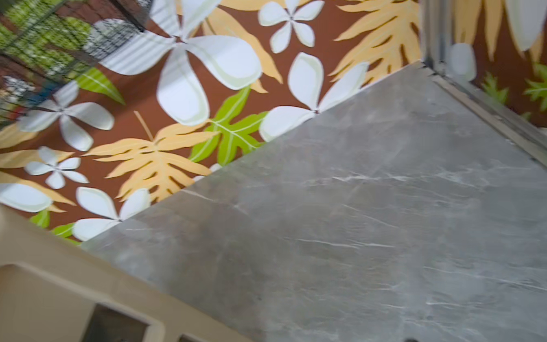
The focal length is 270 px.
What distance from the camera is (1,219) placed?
0.12 meters

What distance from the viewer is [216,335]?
0.772 feet

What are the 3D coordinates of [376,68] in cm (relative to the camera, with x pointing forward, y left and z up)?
(53.5, -18.8, 17.4)

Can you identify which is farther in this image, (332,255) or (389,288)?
(332,255)

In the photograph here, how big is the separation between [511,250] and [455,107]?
0.692 feet

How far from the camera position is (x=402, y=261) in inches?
12.17

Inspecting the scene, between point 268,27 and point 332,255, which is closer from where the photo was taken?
point 332,255

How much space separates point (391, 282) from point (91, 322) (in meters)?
0.28

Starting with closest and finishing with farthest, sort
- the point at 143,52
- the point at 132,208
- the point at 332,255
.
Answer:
1. the point at 332,255
2. the point at 143,52
3. the point at 132,208

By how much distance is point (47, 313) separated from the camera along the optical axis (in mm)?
128

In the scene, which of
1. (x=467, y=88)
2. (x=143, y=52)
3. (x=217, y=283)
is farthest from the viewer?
(x=467, y=88)

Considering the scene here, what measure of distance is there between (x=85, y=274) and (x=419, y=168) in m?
0.38

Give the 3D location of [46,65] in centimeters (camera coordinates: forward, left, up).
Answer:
(40.3, 33.5, 14.3)

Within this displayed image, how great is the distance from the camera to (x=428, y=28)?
0.49m

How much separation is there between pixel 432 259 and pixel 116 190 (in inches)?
23.14

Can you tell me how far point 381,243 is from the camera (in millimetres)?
331

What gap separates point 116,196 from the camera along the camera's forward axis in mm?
586

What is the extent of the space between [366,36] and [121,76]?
1.358 ft

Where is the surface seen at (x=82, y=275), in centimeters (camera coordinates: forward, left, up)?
(14.4, 10.8, -5.5)

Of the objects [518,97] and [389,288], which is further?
[518,97]

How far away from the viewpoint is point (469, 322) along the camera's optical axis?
9.91 inches

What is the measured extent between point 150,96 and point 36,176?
0.943ft

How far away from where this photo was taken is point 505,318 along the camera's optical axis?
0.24 m
